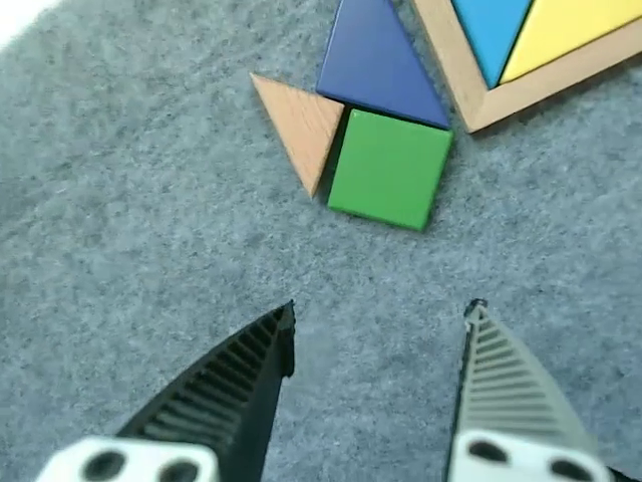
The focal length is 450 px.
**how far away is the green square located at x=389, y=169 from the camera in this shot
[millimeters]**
~156 mm

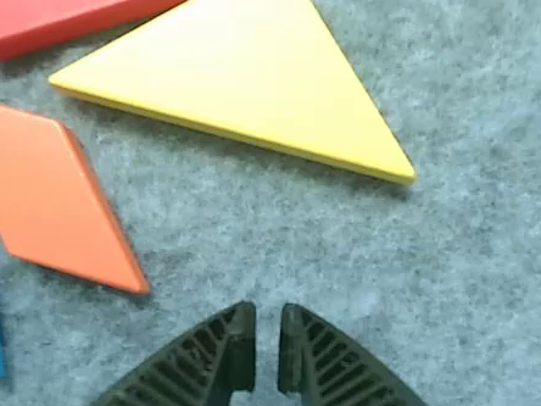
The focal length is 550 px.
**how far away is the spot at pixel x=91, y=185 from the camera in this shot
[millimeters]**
~136 mm

